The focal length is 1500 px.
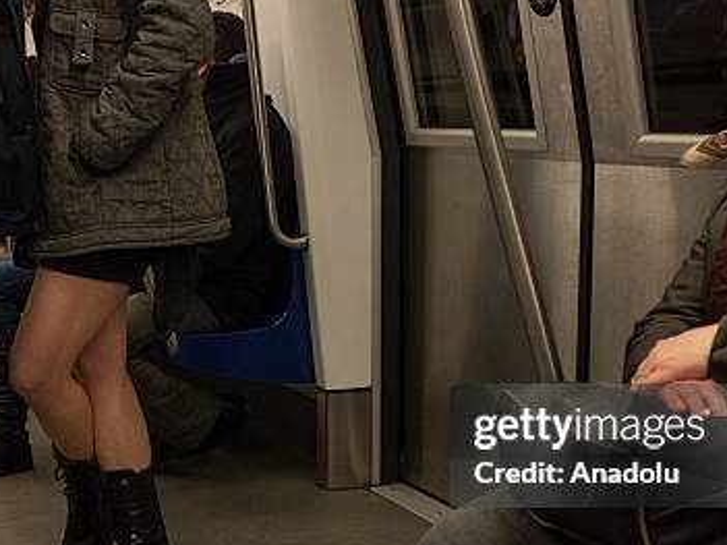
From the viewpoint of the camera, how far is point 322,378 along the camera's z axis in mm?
3641

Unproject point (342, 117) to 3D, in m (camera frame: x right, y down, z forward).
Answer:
(-0.05, -0.37, 3.56)

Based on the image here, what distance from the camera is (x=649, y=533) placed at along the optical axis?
146cm

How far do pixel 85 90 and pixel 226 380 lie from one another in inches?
81.1

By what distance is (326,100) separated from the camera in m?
3.53

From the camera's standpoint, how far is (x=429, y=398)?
11.9ft

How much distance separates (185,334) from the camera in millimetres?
3839

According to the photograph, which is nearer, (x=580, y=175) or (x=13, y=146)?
(x=13, y=146)

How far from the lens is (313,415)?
419 centimetres

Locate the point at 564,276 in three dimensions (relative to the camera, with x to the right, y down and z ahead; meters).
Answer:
(0.40, 0.01, 3.03)

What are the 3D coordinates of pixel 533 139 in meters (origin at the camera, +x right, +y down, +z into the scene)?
(0.35, -0.27, 3.08)

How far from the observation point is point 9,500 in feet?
11.9

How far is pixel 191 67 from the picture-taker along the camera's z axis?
8.14 feet

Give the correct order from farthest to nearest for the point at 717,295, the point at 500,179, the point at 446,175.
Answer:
the point at 446,175
the point at 500,179
the point at 717,295

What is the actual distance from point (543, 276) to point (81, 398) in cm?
100

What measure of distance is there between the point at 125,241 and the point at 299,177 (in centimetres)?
110

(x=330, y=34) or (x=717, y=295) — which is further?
(x=330, y=34)

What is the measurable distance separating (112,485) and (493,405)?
1.48 metres

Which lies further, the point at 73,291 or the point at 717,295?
the point at 73,291

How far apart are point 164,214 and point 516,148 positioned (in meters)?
0.91

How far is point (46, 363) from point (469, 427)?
1.32m

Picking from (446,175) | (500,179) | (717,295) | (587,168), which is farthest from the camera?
(446,175)

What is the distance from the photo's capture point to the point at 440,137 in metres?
3.44
